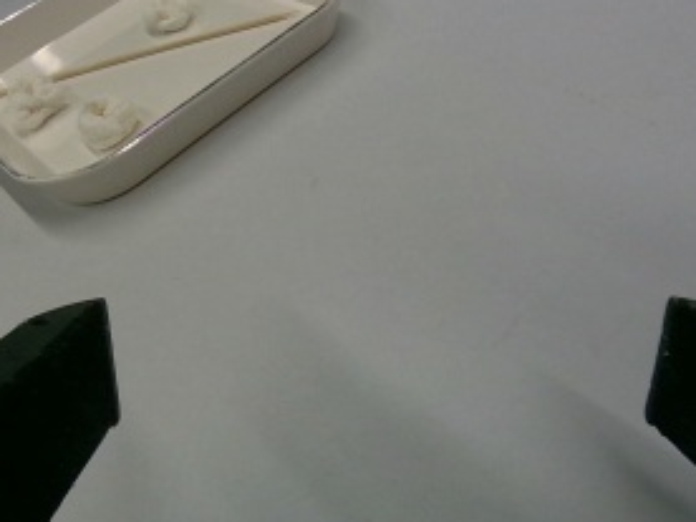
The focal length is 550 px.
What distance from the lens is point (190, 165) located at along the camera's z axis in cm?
19.1

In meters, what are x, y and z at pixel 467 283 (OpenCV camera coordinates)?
(0.030, 0.006, 0.140)

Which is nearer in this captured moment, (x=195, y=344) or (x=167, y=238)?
(x=195, y=344)

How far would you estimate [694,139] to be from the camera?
0.517 ft

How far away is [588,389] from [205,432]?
0.283 ft

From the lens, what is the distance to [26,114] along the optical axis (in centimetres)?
21.8

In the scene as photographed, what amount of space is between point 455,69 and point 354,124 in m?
0.043

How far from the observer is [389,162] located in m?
0.173

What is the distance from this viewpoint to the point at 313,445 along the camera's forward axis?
12.0 cm

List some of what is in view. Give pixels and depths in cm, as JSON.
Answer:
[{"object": "tray", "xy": [213, 94], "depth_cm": 18.8}]

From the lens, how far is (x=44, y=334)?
0.074m

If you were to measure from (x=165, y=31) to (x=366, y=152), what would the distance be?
132 millimetres

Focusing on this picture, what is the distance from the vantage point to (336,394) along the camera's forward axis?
0.127 metres

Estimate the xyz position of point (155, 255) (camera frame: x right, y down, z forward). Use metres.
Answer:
(-0.059, -0.002, 0.166)

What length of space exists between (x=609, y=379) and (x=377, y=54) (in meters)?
0.149

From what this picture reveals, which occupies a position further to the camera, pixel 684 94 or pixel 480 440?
pixel 684 94

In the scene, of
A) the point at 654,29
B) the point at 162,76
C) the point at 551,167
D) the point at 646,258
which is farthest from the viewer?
the point at 162,76

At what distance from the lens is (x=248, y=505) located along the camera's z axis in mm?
114
